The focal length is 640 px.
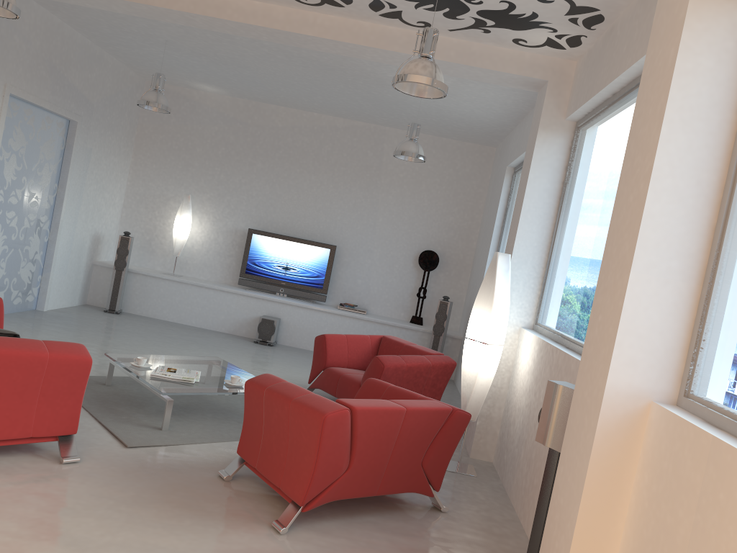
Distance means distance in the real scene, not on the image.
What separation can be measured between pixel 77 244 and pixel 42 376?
564 centimetres

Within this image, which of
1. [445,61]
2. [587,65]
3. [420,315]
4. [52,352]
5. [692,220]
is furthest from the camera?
[420,315]

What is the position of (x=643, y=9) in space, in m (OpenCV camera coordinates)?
(1.67, -1.62, 3.88)

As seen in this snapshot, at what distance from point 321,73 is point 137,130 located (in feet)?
12.9

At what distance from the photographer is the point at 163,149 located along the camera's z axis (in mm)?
9908

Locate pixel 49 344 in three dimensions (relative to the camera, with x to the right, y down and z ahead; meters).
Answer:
(-1.86, 0.40, 3.73)

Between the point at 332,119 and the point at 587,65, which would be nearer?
the point at 587,65

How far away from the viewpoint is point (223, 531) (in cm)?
334

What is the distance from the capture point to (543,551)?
121 inches

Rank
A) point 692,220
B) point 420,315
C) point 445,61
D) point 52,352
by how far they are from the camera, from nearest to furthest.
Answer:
point 692,220
point 52,352
point 445,61
point 420,315

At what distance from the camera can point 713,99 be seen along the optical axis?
264 cm

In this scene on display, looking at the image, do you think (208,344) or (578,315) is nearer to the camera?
(578,315)

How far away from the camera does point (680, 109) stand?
2649 mm

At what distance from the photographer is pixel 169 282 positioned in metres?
9.36

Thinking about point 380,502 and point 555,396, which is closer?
point 555,396

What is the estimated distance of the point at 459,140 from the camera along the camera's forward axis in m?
9.66

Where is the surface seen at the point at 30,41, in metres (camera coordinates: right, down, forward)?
(-3.65, -2.54, 6.90)

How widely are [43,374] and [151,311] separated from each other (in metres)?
5.86

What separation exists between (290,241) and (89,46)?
145 inches

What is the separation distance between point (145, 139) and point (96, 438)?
6.69 metres

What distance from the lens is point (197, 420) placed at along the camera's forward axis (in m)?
5.02

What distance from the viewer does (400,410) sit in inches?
145

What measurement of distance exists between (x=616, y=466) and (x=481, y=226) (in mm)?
7022
